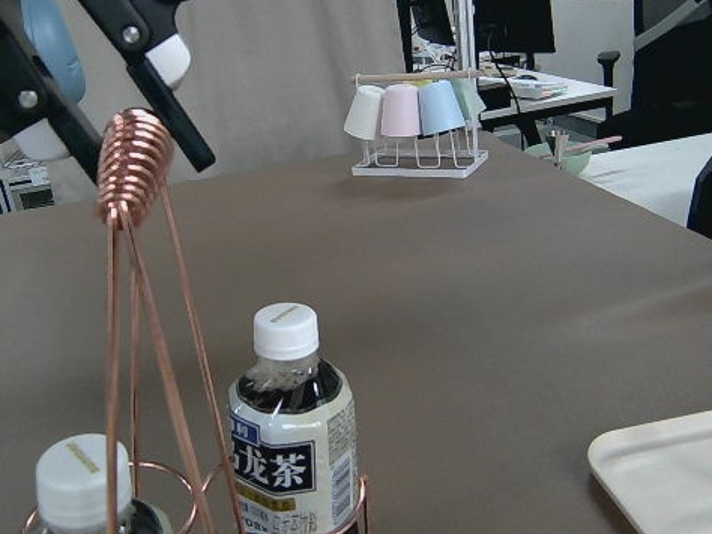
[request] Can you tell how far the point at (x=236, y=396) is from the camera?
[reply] The camera is separated from the point at (x=236, y=396) by 33.2 centimetres.
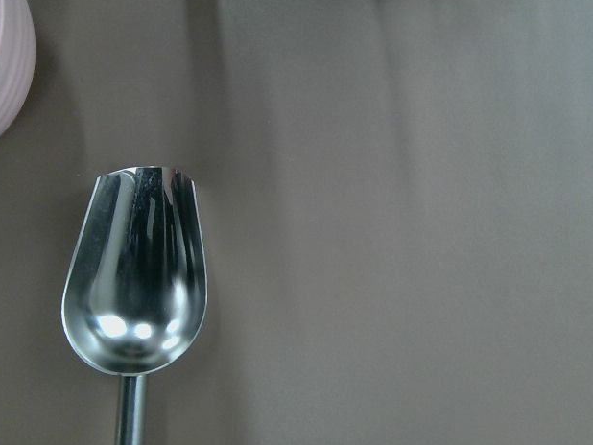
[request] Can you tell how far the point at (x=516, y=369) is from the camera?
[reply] The camera is separated from the point at (x=516, y=369) by 33.7 centimetres.
